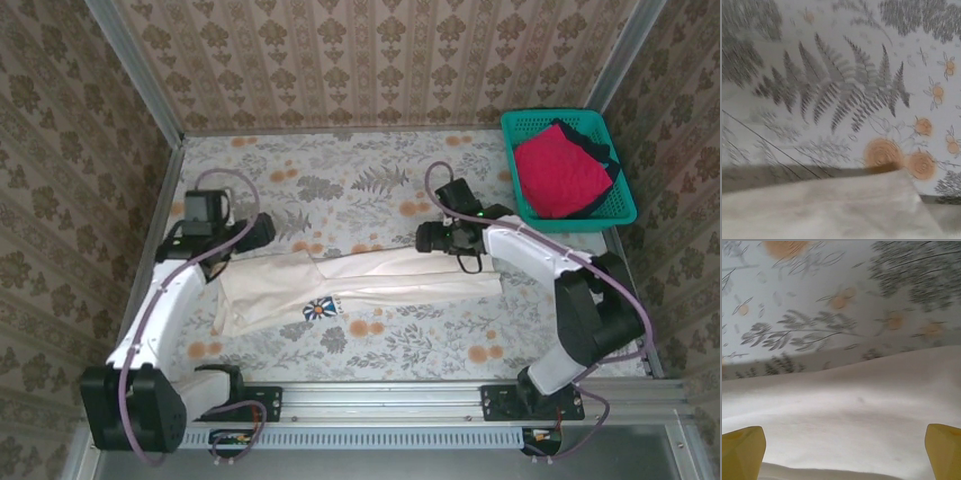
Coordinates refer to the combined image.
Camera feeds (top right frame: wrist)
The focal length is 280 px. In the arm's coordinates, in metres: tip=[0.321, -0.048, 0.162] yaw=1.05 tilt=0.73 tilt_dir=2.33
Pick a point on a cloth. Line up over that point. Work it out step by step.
Cloth: at (803, 237)
Where the gripper would land: (780, 199)
Offset right in the picture ~ 0.020 m
Offset up in the picture ~ -0.032 m
Picture right, in the arm's axes = (cos(yaw), sin(yaw)) = (cos(1.05), sin(1.05)) = (0.498, 0.867)
Picture up, in the arm's axes = (-sin(yaw), cos(yaw)) = (-0.867, 0.498)
Move = offset right * picture right + offset up * picture up = 0.020 * (0.498, 0.867) + (-0.032) * (-0.867, 0.498) = (0.038, 0.001) m
Target = tip + move = (0.321, -0.048) + (0.038, 0.001) = (0.359, -0.047) m
Length of the move = sqrt(0.038**2 + 0.001**2) = 0.038 m
Lined up before the move (within 0.02 m)? 0.038 >= 0.02, so no
